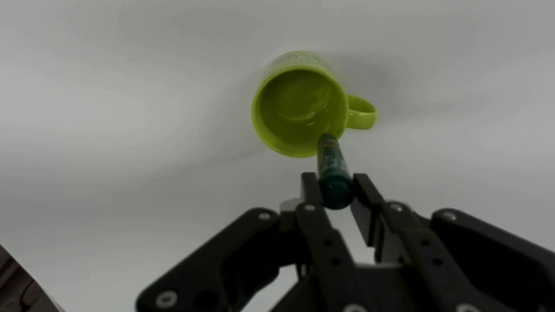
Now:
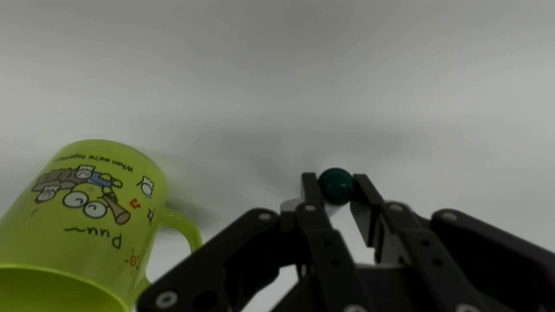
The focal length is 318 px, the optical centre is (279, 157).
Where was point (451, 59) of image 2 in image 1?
out of view
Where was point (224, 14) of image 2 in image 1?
out of view
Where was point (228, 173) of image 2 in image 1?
[377, 54]
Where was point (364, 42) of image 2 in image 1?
out of view
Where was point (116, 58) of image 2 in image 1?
out of view
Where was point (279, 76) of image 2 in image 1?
out of view
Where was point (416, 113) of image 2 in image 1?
out of view
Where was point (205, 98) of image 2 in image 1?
out of view
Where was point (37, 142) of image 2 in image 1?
[259, 57]
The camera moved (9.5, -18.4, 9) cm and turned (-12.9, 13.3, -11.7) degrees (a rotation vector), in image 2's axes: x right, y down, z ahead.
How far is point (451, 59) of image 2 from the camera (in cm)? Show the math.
Same point in image 1: out of view, so can't triangulate
Depth ≈ 18.7 cm
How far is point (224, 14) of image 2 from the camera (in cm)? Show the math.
Same point in image 1: out of view, so can't triangulate
Depth ≈ 16.6 cm
